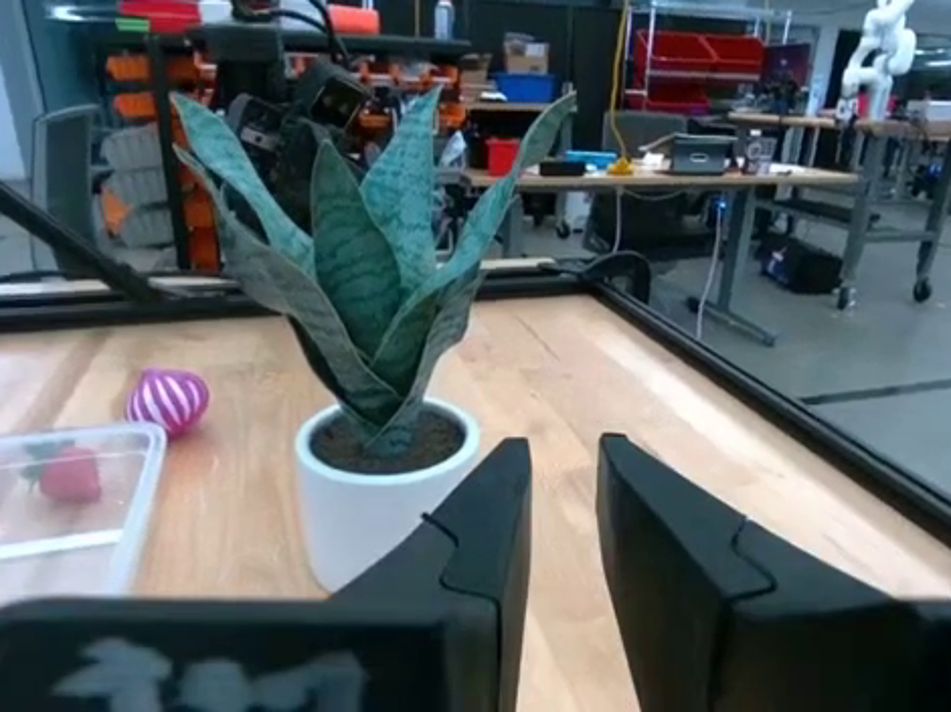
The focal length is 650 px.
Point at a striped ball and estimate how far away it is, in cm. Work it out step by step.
Location: (168, 395)
Edges: (136, 386), (201, 414)
Span in the image = √((201 - 136)² + (414 - 386)²) = 71 px
Actual span ≈ 4.7 cm
Depth = focal length · actual span / span in the image = 650 · 4.7 / 71 = 43.0 cm
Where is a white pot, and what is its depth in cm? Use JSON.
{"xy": [363, 508], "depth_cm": 30.7}
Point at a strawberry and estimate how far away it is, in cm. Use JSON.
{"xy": [65, 470], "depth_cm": 38.8}
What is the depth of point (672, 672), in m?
0.071
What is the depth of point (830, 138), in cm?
399.5
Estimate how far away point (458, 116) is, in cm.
236.7
